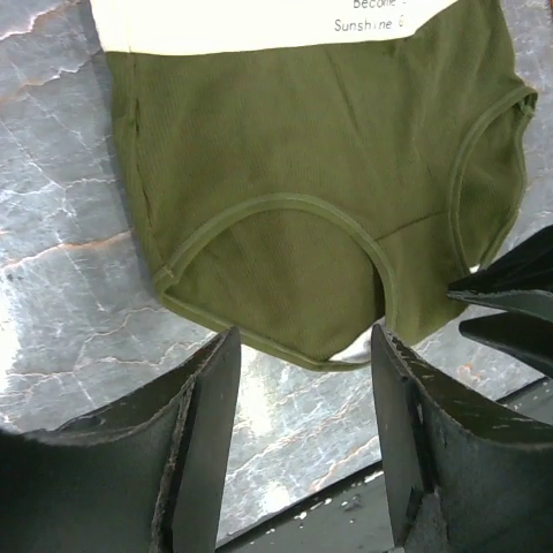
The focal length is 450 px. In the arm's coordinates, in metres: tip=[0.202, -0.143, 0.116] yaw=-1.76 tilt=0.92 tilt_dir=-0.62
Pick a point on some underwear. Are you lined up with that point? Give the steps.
Underwear: pixel (303, 150)
Going straight down, the gripper lands at: (211, 301)
Offset right in the picture ≈ 0.054 m
Offset up in the picture ≈ 0.084 m
Picture right, in the arm's axes = (cos(yaw), sin(yaw)) = (cos(-1.76), sin(-1.76)) = (-0.188, -0.982)
Picture up, in the arm's axes = (-sin(yaw), cos(yaw)) = (0.982, -0.188)
Move = offset right * picture right + offset up * picture up = 0.054 * (-0.188, -0.982) + 0.084 * (0.982, -0.188) = (0.072, -0.069) m
Target = tip + move = (0.202, -0.143) + (0.072, -0.069) = (0.274, -0.212) m
Distance to move = sqrt(0.072^2 + (-0.069)^2) = 0.100 m
Lined up (within 0.02 m)? 0.100 >= 0.02, so no
